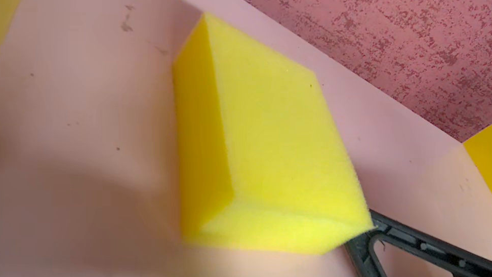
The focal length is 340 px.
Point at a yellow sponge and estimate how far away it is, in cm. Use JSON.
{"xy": [268, 181], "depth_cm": 11.0}
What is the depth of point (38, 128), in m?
0.102
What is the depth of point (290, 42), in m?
0.269
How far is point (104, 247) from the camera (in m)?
0.096
